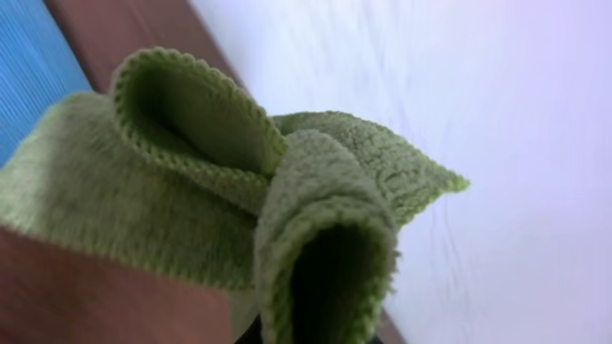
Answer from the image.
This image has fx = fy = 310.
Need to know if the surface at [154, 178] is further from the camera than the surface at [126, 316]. No.
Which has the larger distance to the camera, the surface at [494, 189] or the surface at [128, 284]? The more distant is the surface at [494, 189].
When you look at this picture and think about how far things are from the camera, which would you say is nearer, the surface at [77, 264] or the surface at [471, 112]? The surface at [77, 264] is closer to the camera.
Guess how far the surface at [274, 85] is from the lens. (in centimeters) The camera is 35.5cm from the surface at [274, 85].
